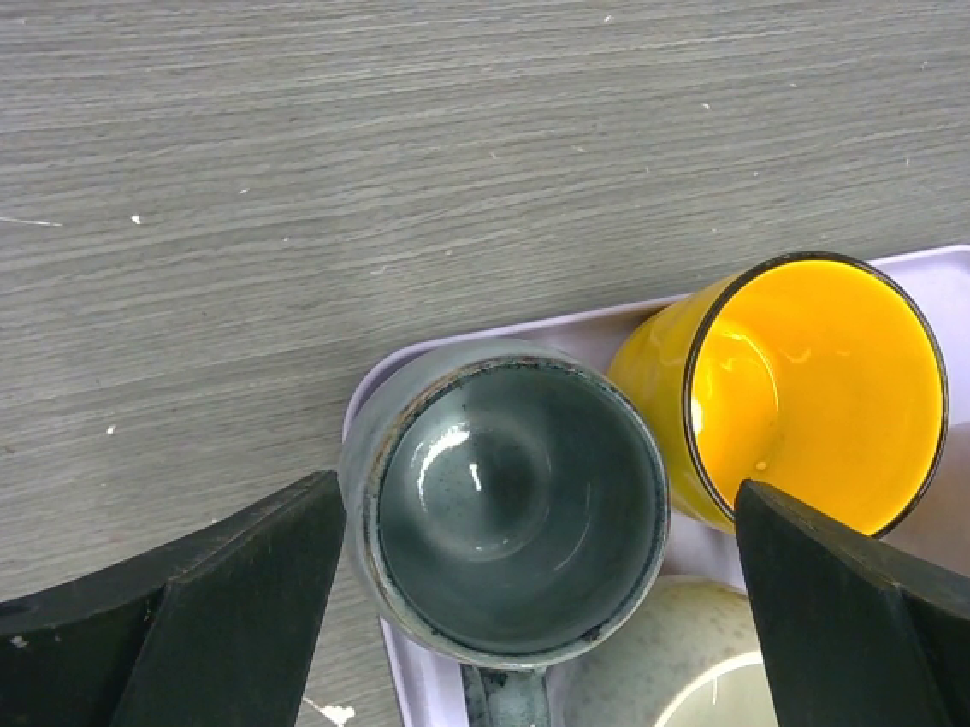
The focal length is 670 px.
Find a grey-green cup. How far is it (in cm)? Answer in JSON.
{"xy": [503, 474], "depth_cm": 24.6}
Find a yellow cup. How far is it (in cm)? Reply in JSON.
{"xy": [796, 377], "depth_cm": 25.8}
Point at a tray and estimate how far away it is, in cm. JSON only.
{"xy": [967, 291], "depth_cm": 30.9}
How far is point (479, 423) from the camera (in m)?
0.24
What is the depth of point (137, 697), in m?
0.07
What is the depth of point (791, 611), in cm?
11.5
